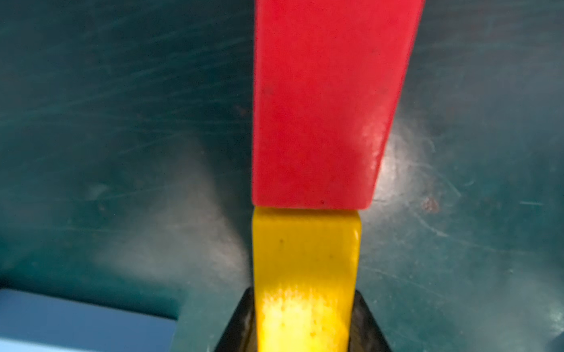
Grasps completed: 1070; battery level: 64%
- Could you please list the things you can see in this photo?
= I can see a red block, a yellow block, part of a light blue block, dark gripper fingertips and a scuffed dark green surface.
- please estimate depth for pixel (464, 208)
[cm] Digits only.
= 8.9
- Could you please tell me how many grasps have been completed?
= 1070 grasps have been completed.
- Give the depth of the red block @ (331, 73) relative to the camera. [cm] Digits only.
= 5.4
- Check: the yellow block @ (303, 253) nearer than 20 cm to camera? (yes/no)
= yes
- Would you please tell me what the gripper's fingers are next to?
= The gripper's fingers are on either side of the yellow block, which is right up against the red block.
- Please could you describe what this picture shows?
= A close view from above shows a gripper at a yellow block that meets the end of a red block, over a scratched dark green surface with a light blue object in the corner.
